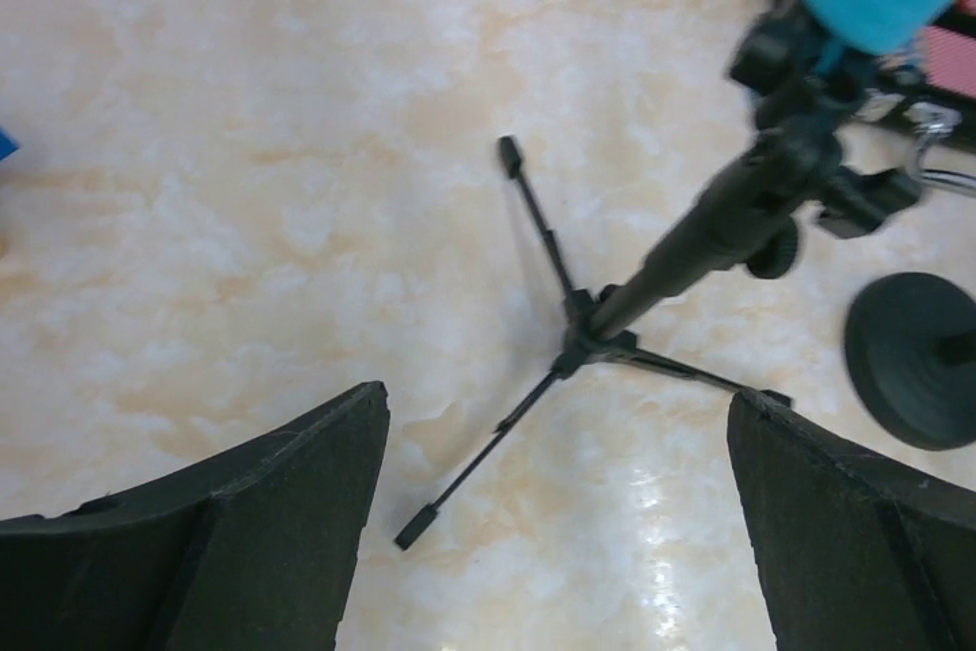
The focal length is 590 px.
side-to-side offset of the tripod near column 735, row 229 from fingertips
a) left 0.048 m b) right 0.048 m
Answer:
b
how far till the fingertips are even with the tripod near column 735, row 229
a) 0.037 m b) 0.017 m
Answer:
a
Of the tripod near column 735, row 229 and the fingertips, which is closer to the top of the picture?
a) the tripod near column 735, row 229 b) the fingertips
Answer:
a
